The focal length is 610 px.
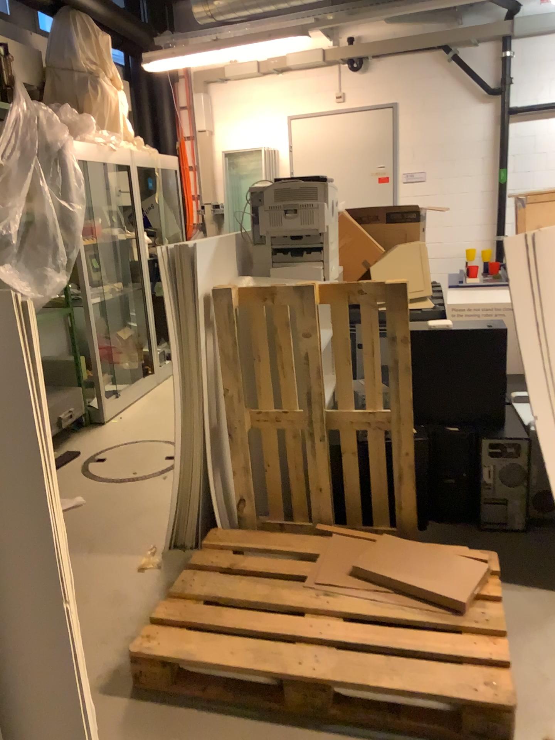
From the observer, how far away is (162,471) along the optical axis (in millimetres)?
3652

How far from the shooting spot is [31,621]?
126cm

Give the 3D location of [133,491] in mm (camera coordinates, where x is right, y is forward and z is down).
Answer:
(-799, 3418, 722)

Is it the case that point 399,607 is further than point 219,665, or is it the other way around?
point 399,607

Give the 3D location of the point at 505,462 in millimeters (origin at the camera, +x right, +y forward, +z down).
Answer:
(1028, 2744, 451)

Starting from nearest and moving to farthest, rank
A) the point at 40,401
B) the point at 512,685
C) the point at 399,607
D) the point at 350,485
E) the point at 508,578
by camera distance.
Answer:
1. the point at 40,401
2. the point at 512,685
3. the point at 399,607
4. the point at 508,578
5. the point at 350,485

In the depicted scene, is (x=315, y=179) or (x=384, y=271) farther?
(x=384, y=271)

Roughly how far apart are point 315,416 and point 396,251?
1.60 meters

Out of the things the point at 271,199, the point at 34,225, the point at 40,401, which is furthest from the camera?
the point at 34,225

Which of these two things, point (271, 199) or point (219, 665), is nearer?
point (219, 665)

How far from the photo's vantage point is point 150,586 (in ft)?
8.34

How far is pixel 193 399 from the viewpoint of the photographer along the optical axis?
8.90 feet

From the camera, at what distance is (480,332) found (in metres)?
2.77

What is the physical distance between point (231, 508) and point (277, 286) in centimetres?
103

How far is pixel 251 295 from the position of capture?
2.64m

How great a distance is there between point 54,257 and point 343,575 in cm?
286

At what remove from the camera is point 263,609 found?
2.15 metres

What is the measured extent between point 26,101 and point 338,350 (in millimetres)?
2667

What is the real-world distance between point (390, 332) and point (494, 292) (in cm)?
174

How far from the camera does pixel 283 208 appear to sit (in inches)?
115

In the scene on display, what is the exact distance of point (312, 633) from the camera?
2021 mm

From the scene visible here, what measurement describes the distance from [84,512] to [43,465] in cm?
224

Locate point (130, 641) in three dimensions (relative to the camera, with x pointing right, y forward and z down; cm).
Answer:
(-53, 223, 102)
